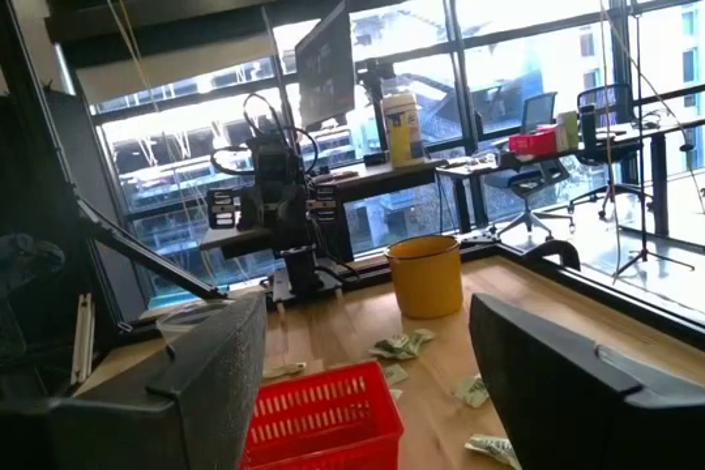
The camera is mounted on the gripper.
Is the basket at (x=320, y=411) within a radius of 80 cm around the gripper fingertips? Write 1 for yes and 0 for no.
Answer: 1
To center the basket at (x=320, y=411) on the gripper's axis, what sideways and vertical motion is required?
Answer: left 2.2 cm; down 24.7 cm
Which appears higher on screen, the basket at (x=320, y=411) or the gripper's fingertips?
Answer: the gripper's fingertips
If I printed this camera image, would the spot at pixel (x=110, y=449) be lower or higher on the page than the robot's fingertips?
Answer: lower
